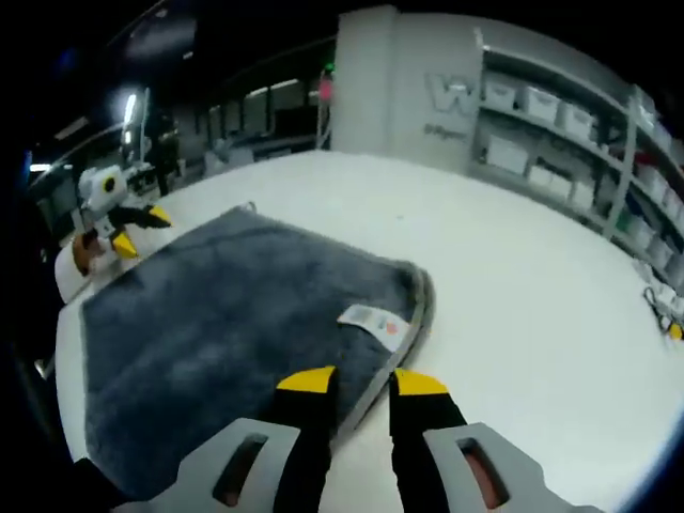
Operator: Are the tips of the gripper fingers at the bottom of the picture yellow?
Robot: Yes, both of the finger tips are yellow.
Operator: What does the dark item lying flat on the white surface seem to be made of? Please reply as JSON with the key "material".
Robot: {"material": "fabric"}
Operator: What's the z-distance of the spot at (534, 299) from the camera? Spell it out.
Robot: twenty-two centimetres
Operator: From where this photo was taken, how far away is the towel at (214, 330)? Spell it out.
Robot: sixteen centimetres
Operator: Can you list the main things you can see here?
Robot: Dark cloth with a label, white tabletop, gripper fingers, another gripper, shelves with white bins
